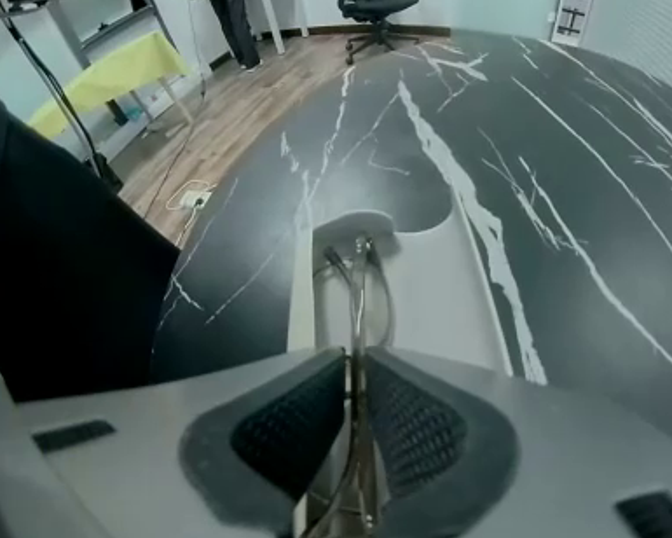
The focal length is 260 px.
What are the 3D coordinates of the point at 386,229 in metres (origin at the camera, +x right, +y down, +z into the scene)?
(0.031, -0.023, 0.156)

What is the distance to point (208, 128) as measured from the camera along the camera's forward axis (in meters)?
1.55

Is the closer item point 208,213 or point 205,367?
point 205,367

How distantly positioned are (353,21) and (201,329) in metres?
2.92

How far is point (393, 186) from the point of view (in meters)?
0.18

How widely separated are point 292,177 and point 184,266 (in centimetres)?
11.0

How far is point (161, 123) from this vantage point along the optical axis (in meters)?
1.76

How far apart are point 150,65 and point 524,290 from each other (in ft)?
6.86

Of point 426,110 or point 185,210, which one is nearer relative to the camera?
point 426,110

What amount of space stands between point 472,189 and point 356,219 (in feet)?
0.29

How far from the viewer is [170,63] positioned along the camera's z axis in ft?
4.05

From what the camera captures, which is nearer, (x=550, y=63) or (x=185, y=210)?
(x=550, y=63)

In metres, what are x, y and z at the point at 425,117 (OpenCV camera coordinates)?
(0.083, -0.138, 0.209)

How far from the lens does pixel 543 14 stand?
3.676 feet

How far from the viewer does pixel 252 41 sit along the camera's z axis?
5.696 feet

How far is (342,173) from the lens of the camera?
19.6 cm

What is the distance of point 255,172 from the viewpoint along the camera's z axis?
0.22 meters

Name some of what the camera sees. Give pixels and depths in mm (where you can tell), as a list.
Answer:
- table (624, 175)
- case (447, 278): 140 mm
